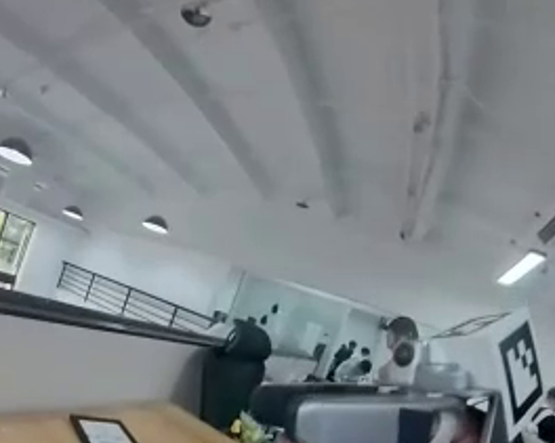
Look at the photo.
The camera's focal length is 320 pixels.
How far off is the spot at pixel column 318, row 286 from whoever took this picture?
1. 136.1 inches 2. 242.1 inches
2
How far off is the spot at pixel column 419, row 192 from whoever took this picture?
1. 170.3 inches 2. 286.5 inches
1
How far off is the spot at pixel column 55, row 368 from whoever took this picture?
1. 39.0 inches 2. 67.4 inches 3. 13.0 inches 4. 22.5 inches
4
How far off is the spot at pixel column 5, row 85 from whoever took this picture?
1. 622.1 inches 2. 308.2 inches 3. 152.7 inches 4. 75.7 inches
3
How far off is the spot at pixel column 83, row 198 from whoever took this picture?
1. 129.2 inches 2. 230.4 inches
2
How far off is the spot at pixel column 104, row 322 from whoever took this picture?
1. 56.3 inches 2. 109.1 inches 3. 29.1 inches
3
